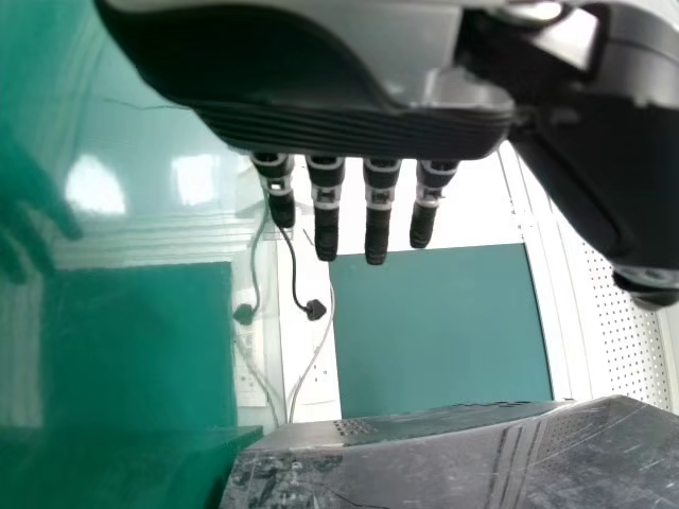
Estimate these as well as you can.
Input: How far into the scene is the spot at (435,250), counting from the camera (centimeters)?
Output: ~74.5 centimeters
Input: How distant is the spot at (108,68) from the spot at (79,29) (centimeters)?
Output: ~2.8 centimeters
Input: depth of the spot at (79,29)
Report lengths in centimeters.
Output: ~12.3 centimeters
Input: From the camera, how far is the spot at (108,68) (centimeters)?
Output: ~15.1 centimeters
